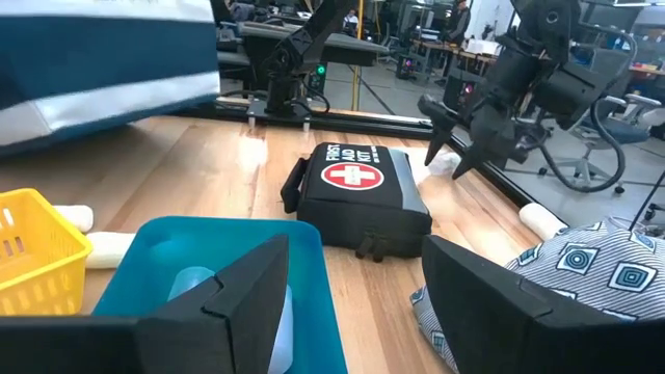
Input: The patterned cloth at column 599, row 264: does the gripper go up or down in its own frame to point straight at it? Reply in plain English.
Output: In the gripper's frame, pointing straight at the patterned cloth at column 599, row 264 requires the gripper to move down.
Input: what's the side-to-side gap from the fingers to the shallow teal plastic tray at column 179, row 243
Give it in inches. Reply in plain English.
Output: I need to move sideways to line up with the shallow teal plastic tray at column 179, row 243, and the move is 5 inches to the left.
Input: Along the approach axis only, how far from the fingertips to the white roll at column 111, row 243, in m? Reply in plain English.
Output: The gripper's remaining advance to be level with the white roll at column 111, row 243 is 0.15 metres.
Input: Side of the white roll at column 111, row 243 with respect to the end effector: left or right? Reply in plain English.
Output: Horizontally, the white roll at column 111, row 243 is offset from the gripper to the left.
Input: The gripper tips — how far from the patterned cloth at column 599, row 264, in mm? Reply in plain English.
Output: The distance from the fingertips to the patterned cloth at column 599, row 264 is 178 millimetres.
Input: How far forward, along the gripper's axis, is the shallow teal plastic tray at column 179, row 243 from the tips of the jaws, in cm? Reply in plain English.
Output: The approach-axis offset between the TCP and the shallow teal plastic tray at column 179, row 243 is 13 centimetres.
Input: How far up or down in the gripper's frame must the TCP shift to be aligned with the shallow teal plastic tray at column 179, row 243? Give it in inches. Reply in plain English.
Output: For the arm to point straight at the shallow teal plastic tray at column 179, row 243, its up/down shift in the end effector's frame is 3 inches down.
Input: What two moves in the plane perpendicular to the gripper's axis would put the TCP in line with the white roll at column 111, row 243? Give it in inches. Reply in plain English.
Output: The alignment correction needed for the white roll at column 111, row 243 in gripper coordinates is 8 inches to the left and 3 inches down.
